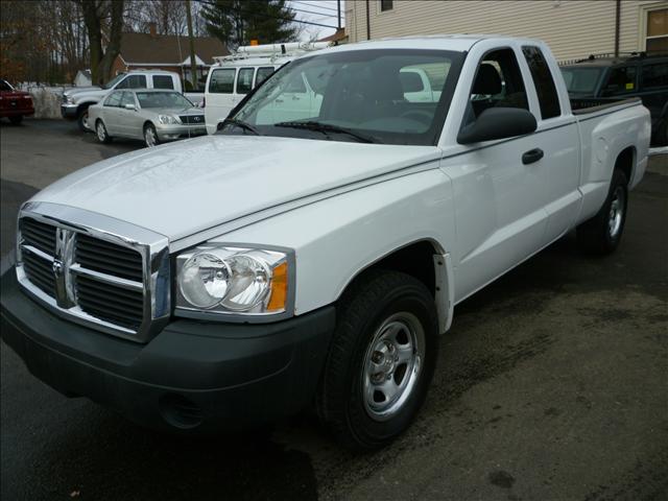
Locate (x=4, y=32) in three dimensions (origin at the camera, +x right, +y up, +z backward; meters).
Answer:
(-11.94, 7.89, -23.62)

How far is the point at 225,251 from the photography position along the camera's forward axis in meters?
2.39

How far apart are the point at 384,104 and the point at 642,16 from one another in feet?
52.6

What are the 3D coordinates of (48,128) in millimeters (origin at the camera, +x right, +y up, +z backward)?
(-9524, 4057, -21734)

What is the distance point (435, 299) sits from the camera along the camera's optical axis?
3.35 m

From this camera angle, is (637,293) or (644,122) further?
(644,122)

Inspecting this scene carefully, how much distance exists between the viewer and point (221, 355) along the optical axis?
225 cm

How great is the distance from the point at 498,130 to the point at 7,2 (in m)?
27.6

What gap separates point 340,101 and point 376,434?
1.93 meters

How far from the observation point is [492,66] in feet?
13.2

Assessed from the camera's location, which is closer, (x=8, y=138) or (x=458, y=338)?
(x=458, y=338)

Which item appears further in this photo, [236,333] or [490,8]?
[490,8]

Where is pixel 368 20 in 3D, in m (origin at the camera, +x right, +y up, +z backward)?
(1.28, 8.42, -23.83)

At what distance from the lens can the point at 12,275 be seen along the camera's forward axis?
318 cm

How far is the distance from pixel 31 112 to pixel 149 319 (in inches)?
950

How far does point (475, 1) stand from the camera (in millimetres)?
20234

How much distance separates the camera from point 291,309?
238cm

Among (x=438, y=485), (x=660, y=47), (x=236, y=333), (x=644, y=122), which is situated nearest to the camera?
(x=236, y=333)

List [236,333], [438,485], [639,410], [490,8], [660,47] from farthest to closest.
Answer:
[490,8] > [660,47] > [639,410] > [438,485] > [236,333]

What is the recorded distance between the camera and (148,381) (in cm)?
232

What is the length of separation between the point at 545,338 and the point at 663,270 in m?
1.97

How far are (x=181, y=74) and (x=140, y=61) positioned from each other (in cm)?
376

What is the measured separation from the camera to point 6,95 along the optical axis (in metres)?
22.8
